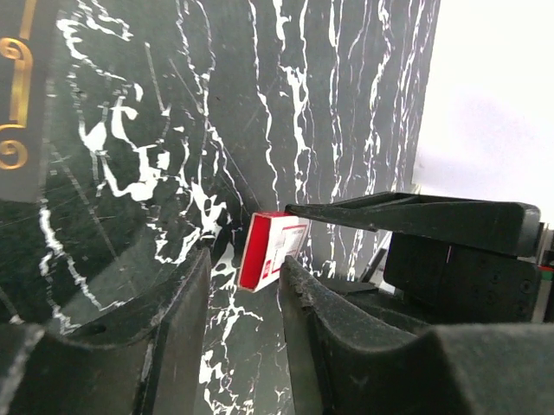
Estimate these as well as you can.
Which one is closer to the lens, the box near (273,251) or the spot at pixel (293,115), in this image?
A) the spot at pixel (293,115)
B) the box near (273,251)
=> B
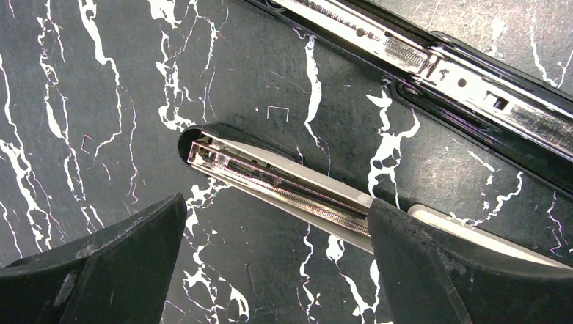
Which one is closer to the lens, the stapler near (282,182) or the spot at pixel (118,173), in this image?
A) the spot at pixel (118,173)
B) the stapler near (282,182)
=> B
